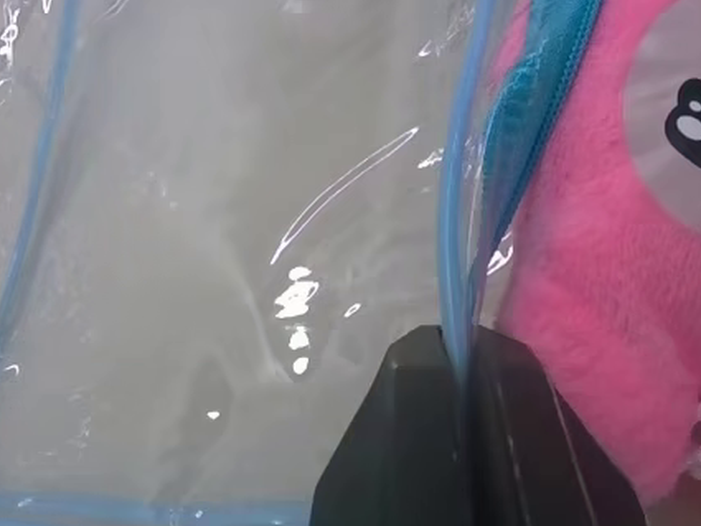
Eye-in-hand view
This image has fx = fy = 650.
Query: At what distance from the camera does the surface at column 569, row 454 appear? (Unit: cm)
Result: 6.4 centimeters
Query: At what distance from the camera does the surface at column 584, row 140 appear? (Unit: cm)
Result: 10.5 centimeters
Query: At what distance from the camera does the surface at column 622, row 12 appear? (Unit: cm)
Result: 11.5 centimeters
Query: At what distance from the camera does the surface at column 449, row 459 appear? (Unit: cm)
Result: 6.3 centimeters
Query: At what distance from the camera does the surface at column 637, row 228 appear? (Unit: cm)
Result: 9.9 centimeters
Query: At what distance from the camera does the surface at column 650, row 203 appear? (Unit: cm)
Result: 9.9 centimeters
